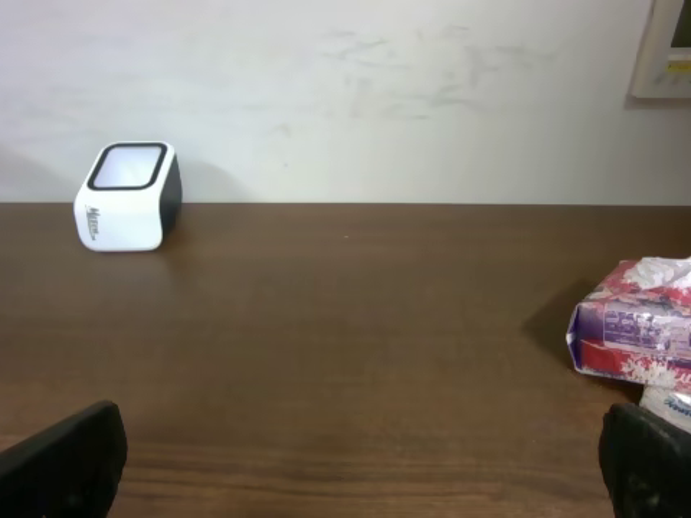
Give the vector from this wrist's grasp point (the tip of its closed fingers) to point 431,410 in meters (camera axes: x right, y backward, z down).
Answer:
(0.057, -0.224, 0.070)

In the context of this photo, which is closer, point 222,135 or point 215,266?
point 215,266

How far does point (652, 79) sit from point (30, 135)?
0.785 meters

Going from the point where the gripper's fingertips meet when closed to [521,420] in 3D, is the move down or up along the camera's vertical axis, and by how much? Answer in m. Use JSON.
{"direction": "down", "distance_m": 0.074}

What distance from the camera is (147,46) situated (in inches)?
21.75

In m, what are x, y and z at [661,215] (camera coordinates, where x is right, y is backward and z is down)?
(0.419, -0.605, -0.058)

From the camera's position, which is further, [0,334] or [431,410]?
[0,334]

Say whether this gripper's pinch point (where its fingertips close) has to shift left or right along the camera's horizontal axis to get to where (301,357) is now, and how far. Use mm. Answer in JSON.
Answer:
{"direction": "left", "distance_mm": 36}

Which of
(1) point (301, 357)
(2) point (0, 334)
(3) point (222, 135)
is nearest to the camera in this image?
(1) point (301, 357)

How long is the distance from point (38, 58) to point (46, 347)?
1.247 ft

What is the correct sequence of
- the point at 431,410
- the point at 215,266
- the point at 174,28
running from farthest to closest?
the point at 174,28 > the point at 215,266 > the point at 431,410

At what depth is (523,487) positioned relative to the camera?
267 millimetres

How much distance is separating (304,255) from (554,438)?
0.305 m

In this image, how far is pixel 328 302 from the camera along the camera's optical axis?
16.99 inches

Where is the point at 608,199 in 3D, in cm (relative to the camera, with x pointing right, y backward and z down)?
(36.7, -64.0, -8.3)

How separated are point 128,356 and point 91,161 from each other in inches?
14.28

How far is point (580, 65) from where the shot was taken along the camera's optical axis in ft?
1.827

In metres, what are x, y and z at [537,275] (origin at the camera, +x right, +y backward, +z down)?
(0.197, -0.472, 0.017)

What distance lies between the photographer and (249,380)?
0.347 m

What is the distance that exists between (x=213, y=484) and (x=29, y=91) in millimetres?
552

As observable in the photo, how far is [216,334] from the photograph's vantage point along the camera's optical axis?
0.393 meters

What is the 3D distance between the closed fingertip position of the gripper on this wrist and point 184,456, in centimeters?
23.6

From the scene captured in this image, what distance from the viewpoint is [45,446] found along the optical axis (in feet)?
0.244

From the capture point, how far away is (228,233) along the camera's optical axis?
56.1cm

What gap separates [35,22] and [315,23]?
32.4 centimetres

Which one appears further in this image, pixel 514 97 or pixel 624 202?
pixel 624 202

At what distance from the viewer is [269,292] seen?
17.61 inches
